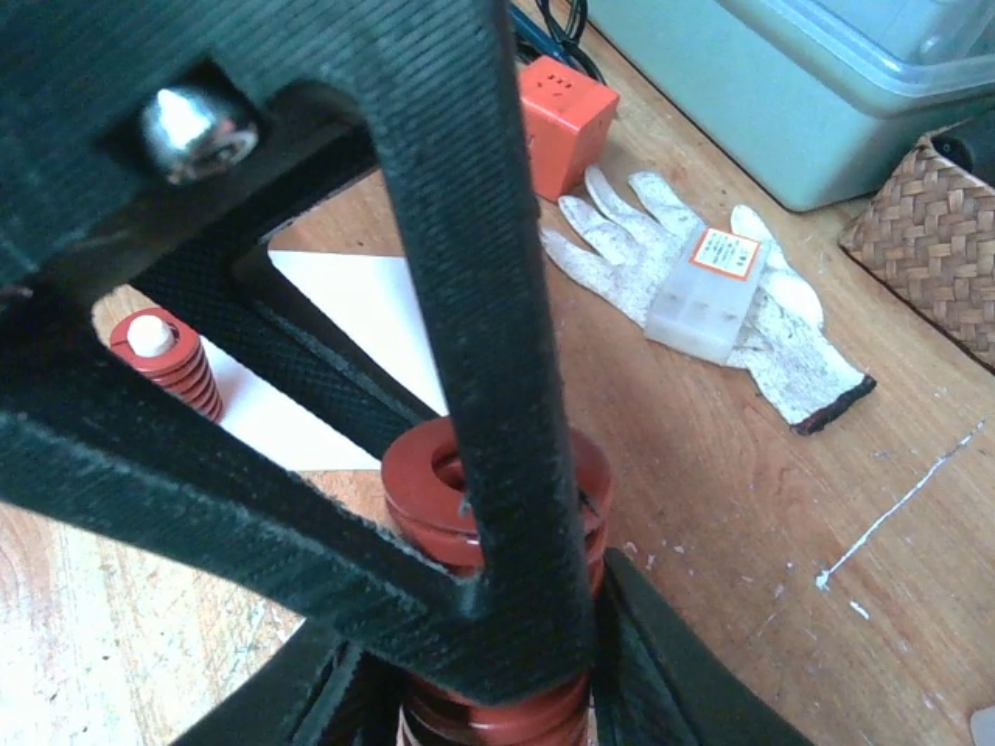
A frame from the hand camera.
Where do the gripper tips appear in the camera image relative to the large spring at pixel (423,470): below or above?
below
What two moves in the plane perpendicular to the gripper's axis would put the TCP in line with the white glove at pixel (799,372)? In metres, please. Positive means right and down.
(0.169, 0.082)
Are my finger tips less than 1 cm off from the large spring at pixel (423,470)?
nope
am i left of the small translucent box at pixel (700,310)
yep
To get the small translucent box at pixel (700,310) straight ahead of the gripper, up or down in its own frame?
down
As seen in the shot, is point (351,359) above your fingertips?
yep
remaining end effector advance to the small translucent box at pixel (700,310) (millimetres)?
242
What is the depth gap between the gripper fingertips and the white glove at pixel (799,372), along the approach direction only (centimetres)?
23.6
